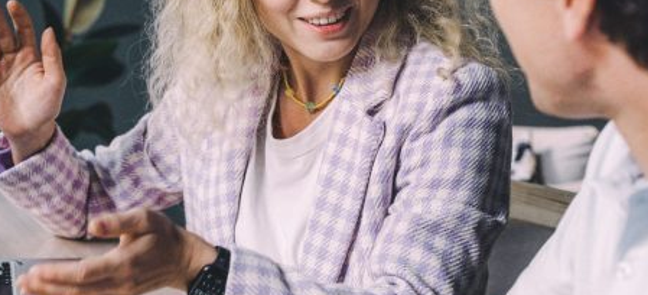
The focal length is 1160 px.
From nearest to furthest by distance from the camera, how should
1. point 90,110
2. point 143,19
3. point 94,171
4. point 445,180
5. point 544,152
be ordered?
1. point 445,180
2. point 94,171
3. point 544,152
4. point 90,110
5. point 143,19

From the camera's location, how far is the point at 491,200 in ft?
4.65

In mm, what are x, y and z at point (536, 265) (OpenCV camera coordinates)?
(205, 114, 1142)

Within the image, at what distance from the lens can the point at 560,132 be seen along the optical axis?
2174 millimetres

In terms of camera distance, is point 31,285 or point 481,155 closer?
point 31,285

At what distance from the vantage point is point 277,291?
4.06 ft

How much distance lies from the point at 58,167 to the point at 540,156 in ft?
3.08

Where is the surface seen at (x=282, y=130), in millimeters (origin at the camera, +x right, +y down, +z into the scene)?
(-61, -24, 1693)

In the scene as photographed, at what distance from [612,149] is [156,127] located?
36.7 inches

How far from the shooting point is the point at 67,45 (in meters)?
3.37

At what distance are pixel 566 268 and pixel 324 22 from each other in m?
0.58

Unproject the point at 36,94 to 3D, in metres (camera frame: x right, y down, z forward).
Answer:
(-0.42, -0.08, 1.68)

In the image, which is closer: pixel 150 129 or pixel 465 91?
pixel 465 91

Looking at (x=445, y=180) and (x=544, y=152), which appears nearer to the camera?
(x=445, y=180)

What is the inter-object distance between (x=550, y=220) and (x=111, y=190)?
82cm

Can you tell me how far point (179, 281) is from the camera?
3.90 feet

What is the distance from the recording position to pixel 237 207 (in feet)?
5.39

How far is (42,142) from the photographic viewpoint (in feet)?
5.63

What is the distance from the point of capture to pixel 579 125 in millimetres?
2164

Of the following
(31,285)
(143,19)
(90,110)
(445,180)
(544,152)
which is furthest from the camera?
(143,19)

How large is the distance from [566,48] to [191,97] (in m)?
0.92

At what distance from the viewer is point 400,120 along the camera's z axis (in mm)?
1472

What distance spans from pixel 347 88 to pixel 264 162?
19 centimetres
